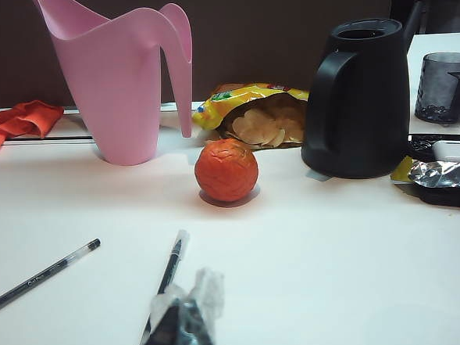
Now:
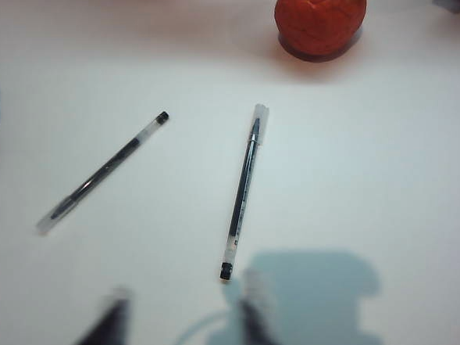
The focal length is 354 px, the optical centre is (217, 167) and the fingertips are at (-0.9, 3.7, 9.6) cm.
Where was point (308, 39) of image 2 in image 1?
[218, 184]
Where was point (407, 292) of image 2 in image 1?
out of view
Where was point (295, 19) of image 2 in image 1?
[209, 170]
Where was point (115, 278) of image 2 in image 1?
out of view
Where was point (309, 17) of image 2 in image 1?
[218, 168]
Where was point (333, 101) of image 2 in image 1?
[240, 229]
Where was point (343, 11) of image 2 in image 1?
[240, 164]
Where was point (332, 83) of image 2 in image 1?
[238, 219]
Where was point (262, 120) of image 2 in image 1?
[183, 240]
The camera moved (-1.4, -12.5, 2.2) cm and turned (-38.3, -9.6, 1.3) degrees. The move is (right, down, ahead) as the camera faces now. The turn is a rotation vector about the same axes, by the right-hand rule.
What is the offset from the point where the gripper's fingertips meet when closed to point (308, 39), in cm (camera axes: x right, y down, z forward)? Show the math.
Same point in image 1: (218, 184)
Lens distortion: small
With the camera's turn undone = (218, 184) rotated by (38.3, 9.6, -1.3) degrees = (285, -90)
Disparity in y = -90 - 39 = -129 px
Pixels from centre = -90 - 167 = -257 px
Depth = (focal length * move down - pixels from centre * move ahead) / disparity = (354 * (-12.5) - (-257) * 2.2) / (-129) = (-4425 - (-565.4)) / (-129) = -3859.6 / (-129) = 29.9 cm
Right of the camera = (x - centre x) * depth / focal length = (308 - 217) * 29.9 / 354 = 7.7 cm
Down from the camera = (y - centre y) * depth / focal length = (39 - 167) * 29.9 / 354 = -10.8 cm
From the fingertips = (right, down, depth) - fingertips = (7.7, -10.8, 29.9) - (-0.9, 3.7, 9.6) = (8.6, -14.5, 20.3) cm
Between the fingers? no
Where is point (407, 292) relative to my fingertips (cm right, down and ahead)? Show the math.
Same point in image 1: out of view, so can't triangulate
Estimated depth: about 23.5 cm
Right of the camera = (x - centre x) * depth / focal length = (407 - 217) * 23.5 / 354 = 12.6 cm
Down from the camera = (y - centre y) * depth / focal length = (292 - 167) * 23.5 / 354 = 8.3 cm
From the fingertips = (right, down, depth) - fingertips = (12.6, 8.3, 23.5) - (-0.9, 3.7, 9.6) = (13.5, 4.6, 13.9) cm
Between the fingers? no
